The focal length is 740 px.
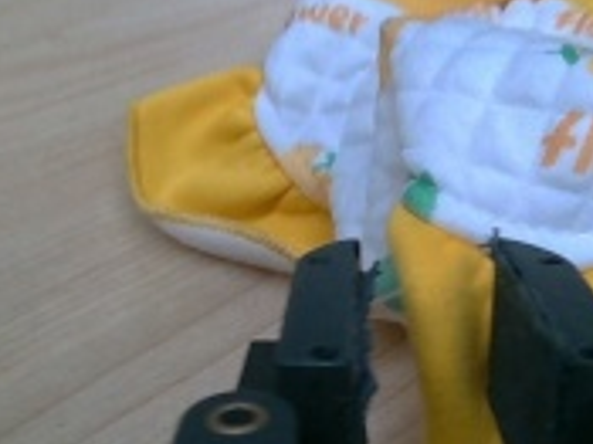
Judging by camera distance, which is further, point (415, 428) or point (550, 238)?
point (415, 428)

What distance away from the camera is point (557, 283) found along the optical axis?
0.088m

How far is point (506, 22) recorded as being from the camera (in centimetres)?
18.4

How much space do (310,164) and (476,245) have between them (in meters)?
0.059

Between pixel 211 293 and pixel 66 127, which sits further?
pixel 66 127

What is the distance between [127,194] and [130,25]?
0.061 m

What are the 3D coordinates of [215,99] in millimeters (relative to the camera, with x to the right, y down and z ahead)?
(-20, -30, 186)

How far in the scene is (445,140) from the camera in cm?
12.6

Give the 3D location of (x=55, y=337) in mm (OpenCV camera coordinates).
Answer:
(-52, 26, 165)

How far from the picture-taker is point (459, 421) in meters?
0.101

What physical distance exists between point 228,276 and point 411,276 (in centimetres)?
6.6

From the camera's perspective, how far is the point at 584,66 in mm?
122

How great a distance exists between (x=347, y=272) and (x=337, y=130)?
0.078 meters

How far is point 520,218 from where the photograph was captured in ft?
0.392

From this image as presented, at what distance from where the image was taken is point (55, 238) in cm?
17.9

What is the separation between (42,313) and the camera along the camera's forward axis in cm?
16.8

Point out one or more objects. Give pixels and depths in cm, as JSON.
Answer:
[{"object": "yellow ruffle hem", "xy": [448, 364], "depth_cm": 10.5}]

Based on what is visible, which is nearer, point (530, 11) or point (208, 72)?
point (530, 11)
